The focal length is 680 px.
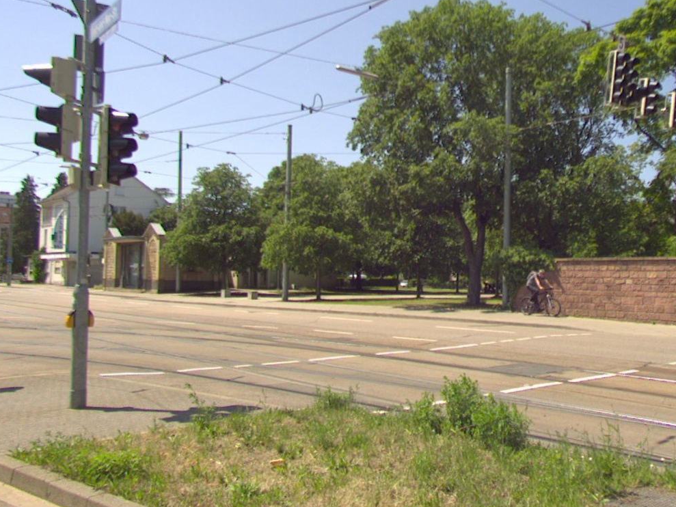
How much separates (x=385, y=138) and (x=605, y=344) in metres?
22.0

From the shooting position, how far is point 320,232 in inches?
1653

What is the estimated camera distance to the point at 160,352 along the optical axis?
15158 millimetres

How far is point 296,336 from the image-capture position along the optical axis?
1973 centimetres

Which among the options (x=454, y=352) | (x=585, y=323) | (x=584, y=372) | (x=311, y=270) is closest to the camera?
(x=584, y=372)

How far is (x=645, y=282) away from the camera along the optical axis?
2107 cm

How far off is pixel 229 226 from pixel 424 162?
2334 cm

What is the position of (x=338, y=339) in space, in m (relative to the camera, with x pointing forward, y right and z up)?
(18.64, 0.05, -2.25)

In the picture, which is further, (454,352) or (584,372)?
(454,352)

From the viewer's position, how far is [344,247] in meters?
39.5

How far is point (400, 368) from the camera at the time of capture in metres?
12.0

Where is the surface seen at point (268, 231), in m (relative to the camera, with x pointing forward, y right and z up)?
(49.32, -4.76, 1.54)

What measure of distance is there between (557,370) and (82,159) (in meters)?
8.27

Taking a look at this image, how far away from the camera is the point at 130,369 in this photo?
12313 millimetres

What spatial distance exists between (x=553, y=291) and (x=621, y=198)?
13.5 ft

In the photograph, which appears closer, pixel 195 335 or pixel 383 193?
pixel 195 335

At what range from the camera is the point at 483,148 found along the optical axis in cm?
2643

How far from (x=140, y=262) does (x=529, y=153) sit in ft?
126

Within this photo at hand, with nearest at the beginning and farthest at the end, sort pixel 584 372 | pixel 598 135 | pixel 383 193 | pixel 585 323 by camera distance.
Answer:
pixel 584 372, pixel 585 323, pixel 383 193, pixel 598 135

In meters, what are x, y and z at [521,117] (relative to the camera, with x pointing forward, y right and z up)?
(27.39, 7.58, 5.44)

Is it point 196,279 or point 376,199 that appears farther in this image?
point 196,279

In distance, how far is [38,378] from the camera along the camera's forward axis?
36.4 feet

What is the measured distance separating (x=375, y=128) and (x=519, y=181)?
7288mm
